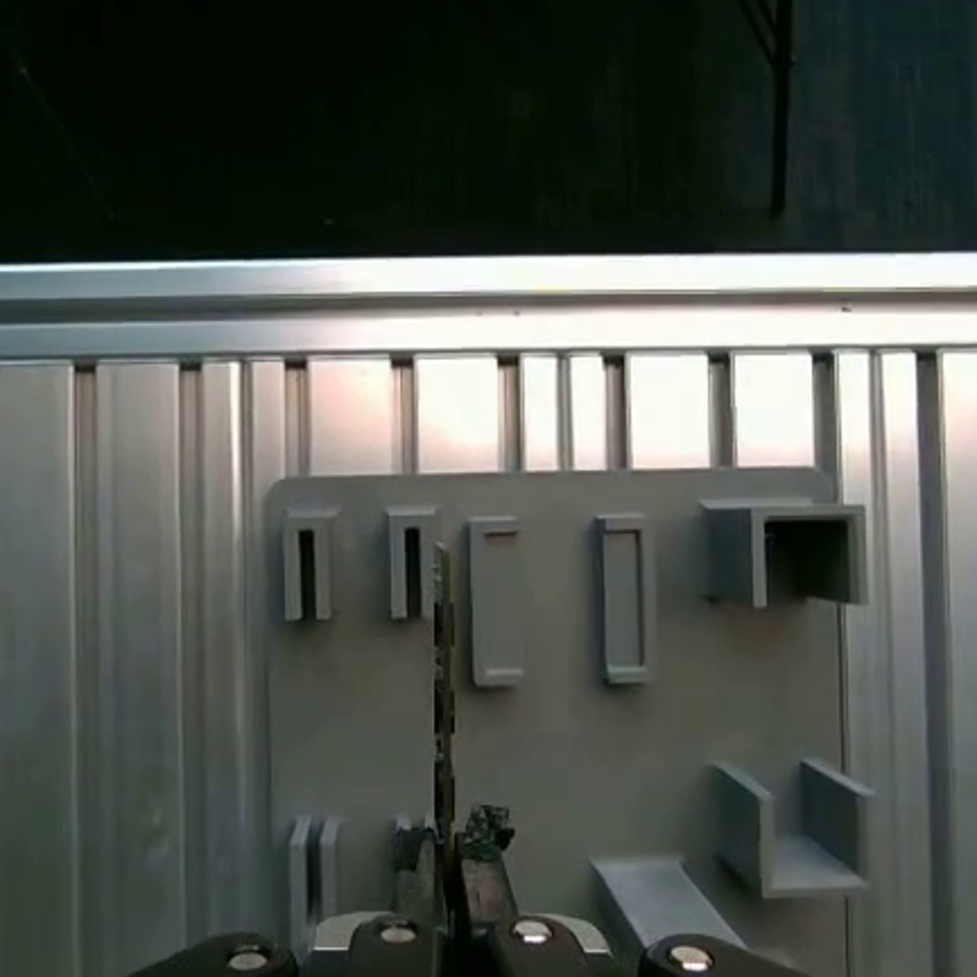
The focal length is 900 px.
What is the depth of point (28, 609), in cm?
33.0
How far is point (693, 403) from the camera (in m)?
0.335
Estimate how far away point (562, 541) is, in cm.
32.6
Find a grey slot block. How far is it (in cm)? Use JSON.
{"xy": [799, 537], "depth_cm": 32.1}
